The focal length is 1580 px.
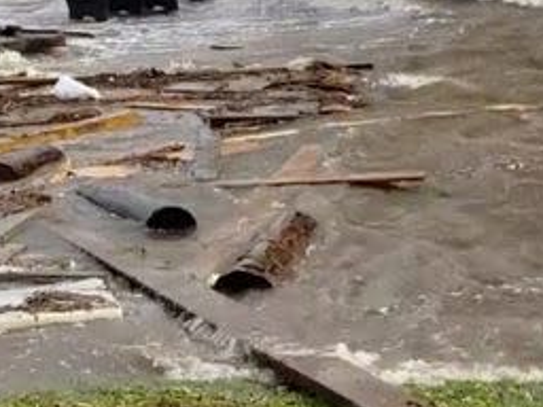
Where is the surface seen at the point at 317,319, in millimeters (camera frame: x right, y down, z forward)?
(209, 537, 7389)

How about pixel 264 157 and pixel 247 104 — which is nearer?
pixel 264 157

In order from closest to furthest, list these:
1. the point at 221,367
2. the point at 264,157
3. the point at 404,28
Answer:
the point at 221,367, the point at 264,157, the point at 404,28

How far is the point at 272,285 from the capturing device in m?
7.91

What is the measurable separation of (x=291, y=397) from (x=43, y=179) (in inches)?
199

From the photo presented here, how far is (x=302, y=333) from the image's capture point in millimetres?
7126

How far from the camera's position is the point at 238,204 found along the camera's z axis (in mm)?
9785

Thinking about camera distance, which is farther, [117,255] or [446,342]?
[117,255]

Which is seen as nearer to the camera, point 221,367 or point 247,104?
point 221,367

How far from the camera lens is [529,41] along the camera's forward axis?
1803cm

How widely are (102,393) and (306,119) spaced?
7.04m

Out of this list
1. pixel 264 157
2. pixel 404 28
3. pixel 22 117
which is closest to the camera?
pixel 264 157

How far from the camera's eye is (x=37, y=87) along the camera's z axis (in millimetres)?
15392

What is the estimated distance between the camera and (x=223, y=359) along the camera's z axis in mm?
6662

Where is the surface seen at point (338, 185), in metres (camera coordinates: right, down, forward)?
(0.42, -0.12, 10.07)

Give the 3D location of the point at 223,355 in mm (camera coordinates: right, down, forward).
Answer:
(-204, 644, 6724)

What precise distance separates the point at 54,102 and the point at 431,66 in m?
4.05

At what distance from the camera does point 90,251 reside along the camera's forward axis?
27.9 ft

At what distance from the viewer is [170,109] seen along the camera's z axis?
13.6 meters

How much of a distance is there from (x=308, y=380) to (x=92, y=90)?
938 centimetres

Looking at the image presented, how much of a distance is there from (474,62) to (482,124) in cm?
432

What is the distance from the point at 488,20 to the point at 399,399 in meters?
15.6

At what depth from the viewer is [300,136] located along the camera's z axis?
12108 mm
